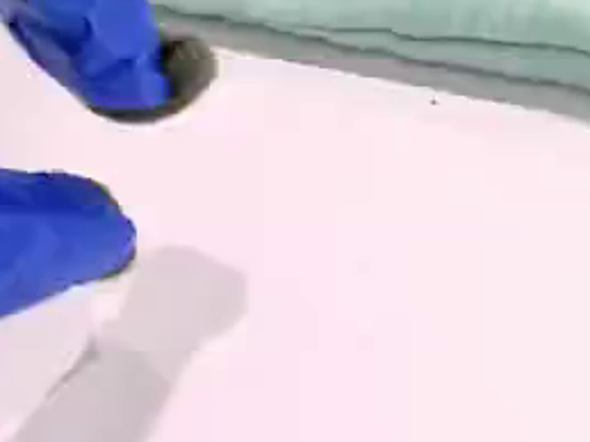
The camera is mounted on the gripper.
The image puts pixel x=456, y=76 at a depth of 12 cm.
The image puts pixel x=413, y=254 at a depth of 11 cm.
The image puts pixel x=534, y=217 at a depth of 11 cm.
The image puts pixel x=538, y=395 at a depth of 9 cm.
